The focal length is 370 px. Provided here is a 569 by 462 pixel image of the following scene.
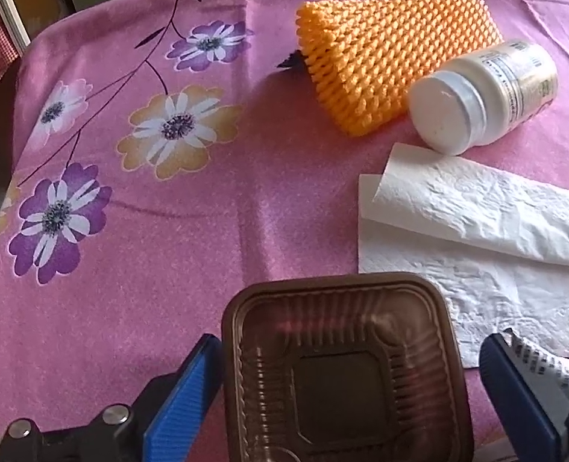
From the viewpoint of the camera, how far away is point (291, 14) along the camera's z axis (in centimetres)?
24.9

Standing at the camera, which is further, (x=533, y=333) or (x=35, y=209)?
(x=35, y=209)

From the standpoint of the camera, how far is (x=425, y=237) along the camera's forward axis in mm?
145

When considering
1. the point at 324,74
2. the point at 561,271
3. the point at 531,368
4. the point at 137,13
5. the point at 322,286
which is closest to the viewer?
the point at 531,368

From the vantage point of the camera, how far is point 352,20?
0.158 meters

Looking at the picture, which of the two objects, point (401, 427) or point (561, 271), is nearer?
point (401, 427)

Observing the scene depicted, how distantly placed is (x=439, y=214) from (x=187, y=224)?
10.7cm

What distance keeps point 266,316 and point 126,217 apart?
9.8cm

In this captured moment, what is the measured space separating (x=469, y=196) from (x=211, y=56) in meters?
0.186

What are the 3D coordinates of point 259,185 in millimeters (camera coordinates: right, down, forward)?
(-12, -21, 167)

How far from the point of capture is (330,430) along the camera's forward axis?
0.090 meters

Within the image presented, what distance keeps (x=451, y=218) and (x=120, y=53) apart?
26.6 centimetres

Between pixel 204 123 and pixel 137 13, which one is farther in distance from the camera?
pixel 137 13

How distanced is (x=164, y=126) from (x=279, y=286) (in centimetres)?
13.4

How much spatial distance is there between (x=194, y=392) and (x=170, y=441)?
0.059ft

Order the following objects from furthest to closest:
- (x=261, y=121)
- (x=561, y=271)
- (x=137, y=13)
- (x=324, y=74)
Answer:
(x=137, y=13)
(x=261, y=121)
(x=324, y=74)
(x=561, y=271)

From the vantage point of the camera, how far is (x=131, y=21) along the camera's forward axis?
10.29 inches

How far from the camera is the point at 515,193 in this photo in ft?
0.483

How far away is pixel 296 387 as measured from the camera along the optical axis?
9.8 centimetres

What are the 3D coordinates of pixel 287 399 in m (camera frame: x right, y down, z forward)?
(0.000, 0.047, 0.096)

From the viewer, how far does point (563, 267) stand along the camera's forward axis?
130mm

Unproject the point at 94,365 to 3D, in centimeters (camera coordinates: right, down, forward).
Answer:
(-8.1, 5.3, 13.2)

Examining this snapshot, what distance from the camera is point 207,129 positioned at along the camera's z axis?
191 millimetres
